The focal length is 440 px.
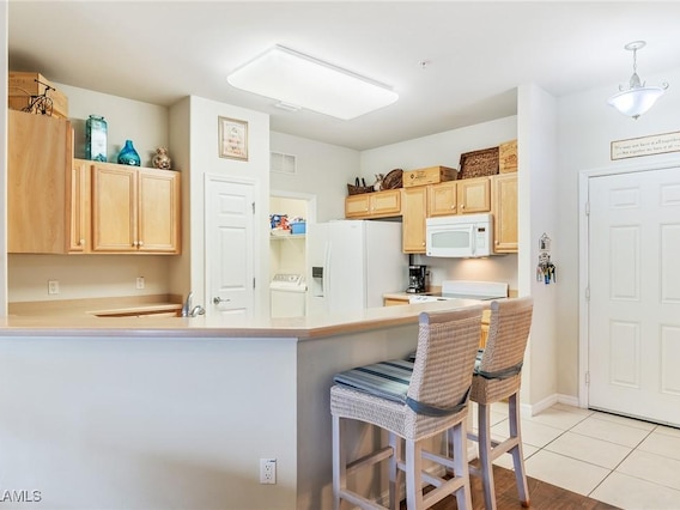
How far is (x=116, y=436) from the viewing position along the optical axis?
6.01 ft

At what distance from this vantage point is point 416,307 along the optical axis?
2.50 meters

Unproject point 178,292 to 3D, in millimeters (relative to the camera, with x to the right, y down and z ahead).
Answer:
(-1494, 350, 4059)

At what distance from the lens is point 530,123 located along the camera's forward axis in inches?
142

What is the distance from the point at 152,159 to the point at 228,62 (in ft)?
4.44

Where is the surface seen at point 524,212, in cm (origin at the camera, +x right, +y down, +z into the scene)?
(155, -36, 365)

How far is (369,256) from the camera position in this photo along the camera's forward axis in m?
4.87

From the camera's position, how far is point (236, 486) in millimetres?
1874

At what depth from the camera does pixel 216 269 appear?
4.05 m

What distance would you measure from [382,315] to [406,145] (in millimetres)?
3795

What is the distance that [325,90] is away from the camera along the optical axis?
3327 millimetres

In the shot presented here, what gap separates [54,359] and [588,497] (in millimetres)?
2761

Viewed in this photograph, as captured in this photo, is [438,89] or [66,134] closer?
[66,134]

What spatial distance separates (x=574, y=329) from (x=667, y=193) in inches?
52.4

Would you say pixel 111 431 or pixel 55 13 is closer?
pixel 111 431

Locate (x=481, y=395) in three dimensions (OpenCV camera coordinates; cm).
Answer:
(68, 67, 208)

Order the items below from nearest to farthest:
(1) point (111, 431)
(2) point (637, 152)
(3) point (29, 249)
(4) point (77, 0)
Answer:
(1) point (111, 431) → (4) point (77, 0) → (3) point (29, 249) → (2) point (637, 152)

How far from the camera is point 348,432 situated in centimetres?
208

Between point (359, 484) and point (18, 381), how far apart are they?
5.21 ft

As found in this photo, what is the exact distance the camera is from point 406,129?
497 cm

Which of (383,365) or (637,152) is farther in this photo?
(637,152)

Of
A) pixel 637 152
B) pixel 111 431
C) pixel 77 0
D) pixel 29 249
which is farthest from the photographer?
pixel 637 152

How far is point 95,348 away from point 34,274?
7.36ft
